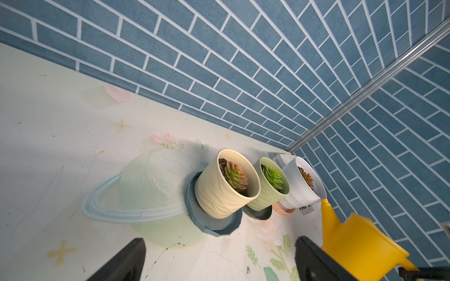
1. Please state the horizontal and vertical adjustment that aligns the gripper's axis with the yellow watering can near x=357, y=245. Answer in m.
Move 0.272m right and 0.208m down.
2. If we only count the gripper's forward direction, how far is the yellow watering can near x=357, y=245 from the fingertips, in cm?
The yellow watering can near x=357, y=245 is 13.5cm ahead.
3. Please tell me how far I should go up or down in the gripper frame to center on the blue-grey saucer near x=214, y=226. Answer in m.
Move the gripper 0.177m down.
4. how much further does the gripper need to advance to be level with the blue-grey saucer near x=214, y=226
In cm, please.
Still 15.1cm.
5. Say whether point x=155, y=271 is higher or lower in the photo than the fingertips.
Point x=155, y=271 is lower in the photo.
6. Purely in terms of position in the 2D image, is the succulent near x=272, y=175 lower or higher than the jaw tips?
The succulent near x=272, y=175 is higher in the 2D image.
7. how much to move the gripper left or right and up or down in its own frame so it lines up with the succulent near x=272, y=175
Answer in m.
Move 0.128m right and 0.133m down.
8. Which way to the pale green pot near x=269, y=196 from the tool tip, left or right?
The answer is right.
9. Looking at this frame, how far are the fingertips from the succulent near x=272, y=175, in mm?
Looks like 311mm.
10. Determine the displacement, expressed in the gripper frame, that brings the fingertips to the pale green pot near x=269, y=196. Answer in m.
It's 0.113m right, 0.160m down and 0.211m forward.
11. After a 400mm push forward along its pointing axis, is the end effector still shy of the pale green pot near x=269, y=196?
nope
